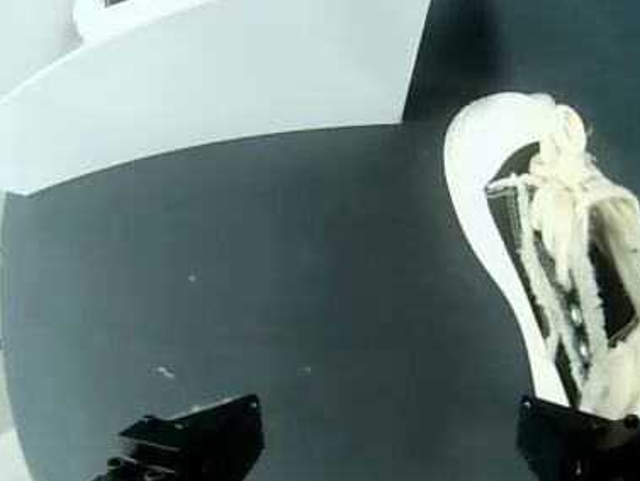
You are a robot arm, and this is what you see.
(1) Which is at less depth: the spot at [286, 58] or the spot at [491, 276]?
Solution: The spot at [286, 58]
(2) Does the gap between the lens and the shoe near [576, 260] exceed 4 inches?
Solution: Yes
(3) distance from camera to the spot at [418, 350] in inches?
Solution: Roughly 8.7 inches
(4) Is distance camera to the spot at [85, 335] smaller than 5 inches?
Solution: No
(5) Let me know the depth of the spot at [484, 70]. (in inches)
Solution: Roughly 9.2 inches
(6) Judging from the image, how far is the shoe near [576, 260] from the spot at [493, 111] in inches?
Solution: Roughly 3.9 inches
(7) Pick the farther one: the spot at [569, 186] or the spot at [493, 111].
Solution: The spot at [493, 111]
